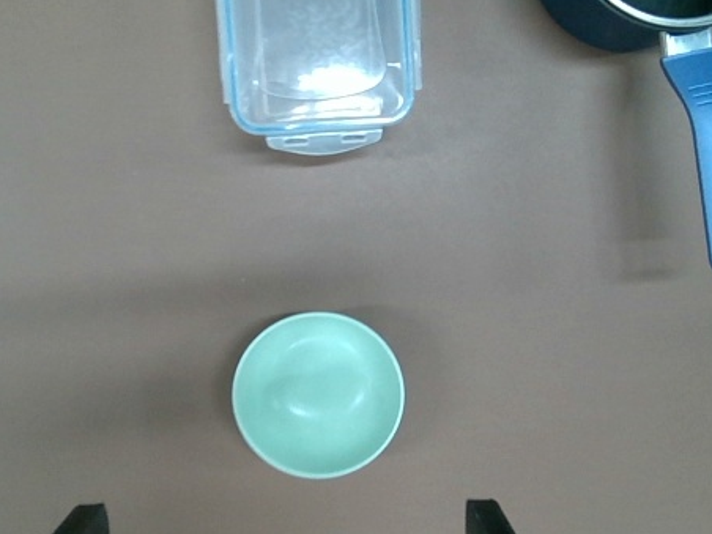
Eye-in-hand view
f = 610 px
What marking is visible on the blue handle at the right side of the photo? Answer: A set of short parallel ridges
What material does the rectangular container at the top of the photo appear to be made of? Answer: Clear plastic
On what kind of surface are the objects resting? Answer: A plain, brownish-grey flat surface
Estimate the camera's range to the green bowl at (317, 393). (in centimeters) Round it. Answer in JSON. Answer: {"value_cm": 51}
